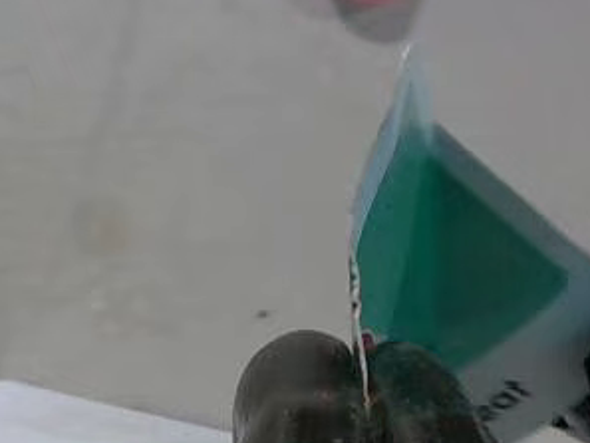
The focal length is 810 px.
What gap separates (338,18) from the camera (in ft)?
2.398

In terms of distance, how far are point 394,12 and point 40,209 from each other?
35.5cm

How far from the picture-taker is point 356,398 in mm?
80

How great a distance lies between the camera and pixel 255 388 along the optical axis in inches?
3.51

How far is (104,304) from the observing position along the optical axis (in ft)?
2.333

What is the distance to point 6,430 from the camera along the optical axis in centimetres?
59.5

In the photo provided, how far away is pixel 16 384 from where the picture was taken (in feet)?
2.268

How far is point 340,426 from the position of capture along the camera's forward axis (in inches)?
2.85

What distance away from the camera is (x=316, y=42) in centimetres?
72.9

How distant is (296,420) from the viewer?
7.3cm

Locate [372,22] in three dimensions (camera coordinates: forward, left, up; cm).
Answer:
(73.9, -6.8, 17.5)

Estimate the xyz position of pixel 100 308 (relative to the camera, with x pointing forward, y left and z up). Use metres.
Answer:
(0.711, 0.174, -0.078)

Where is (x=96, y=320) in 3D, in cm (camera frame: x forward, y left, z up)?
(71.1, 17.8, -8.9)
